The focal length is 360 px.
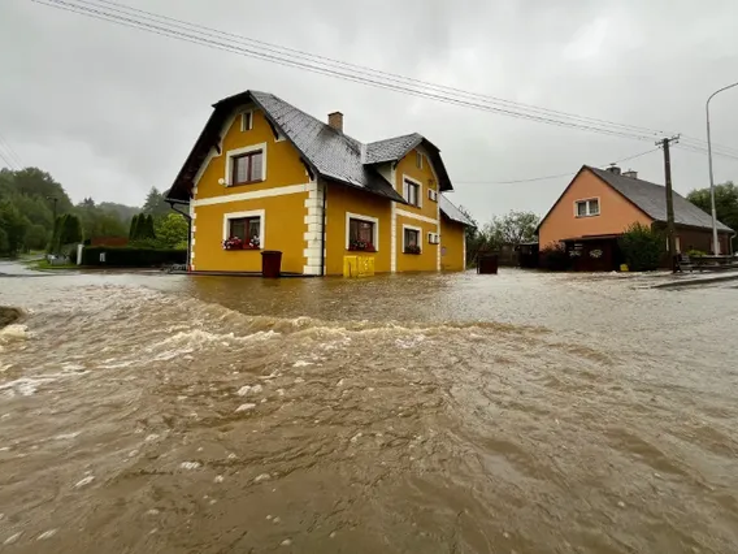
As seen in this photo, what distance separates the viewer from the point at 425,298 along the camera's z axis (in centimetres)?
557

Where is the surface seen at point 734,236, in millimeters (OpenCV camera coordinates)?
(30967, -3472, 29138)

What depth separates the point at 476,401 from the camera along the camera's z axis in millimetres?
1717

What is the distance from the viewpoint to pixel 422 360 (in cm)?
240

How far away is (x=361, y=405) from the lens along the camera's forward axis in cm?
171

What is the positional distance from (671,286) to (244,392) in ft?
29.3

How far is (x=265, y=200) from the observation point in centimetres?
1289

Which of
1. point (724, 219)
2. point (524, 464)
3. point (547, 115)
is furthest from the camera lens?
point (724, 219)

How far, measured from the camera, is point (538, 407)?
5.35 feet

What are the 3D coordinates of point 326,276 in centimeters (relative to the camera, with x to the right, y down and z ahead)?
(-132, -2, 1154)

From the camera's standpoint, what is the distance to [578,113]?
62.8 ft

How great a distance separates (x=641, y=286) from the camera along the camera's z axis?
7.33 meters

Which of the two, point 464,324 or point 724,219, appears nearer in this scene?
point 464,324

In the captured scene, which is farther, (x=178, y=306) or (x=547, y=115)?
(x=547, y=115)

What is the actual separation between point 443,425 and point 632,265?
1927 cm

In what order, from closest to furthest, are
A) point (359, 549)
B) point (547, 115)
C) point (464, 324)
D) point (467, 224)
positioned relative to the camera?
1. point (359, 549)
2. point (464, 324)
3. point (547, 115)
4. point (467, 224)

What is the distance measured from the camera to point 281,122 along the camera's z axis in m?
12.2

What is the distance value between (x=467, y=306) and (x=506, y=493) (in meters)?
3.85

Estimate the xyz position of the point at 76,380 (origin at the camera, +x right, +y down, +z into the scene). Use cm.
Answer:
(-175, 62, 224)

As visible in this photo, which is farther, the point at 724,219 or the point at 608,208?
the point at 724,219

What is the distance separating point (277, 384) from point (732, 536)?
72.7 inches

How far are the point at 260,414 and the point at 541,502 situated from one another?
1.17 m

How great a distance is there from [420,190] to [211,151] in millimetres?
9067
